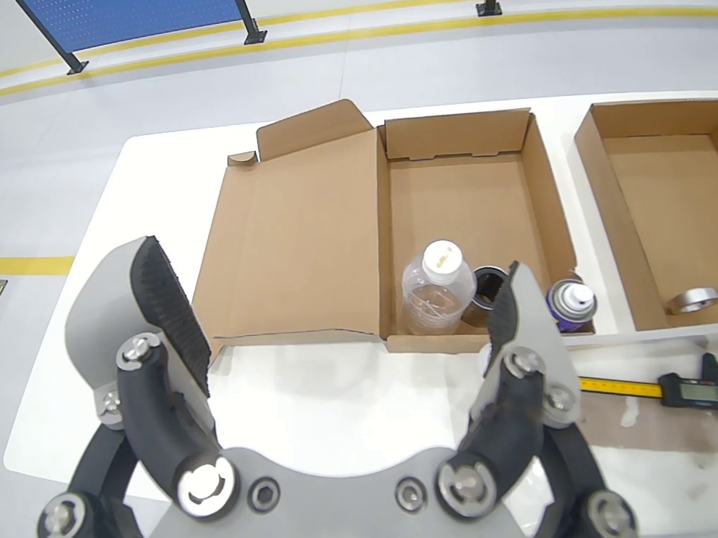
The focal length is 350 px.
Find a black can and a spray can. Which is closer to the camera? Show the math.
Black can: pixel (487, 288), depth ≈ 38.0 cm
Spray can: pixel (571, 303), depth ≈ 31.5 cm
Comparison: 31.5 < 38.0
Closer to the camera: spray can
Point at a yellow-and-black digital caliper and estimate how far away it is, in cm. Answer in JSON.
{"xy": [662, 387], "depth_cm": 34.7}
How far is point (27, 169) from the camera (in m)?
1.961
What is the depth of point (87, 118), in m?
2.107
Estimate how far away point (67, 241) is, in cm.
163.3
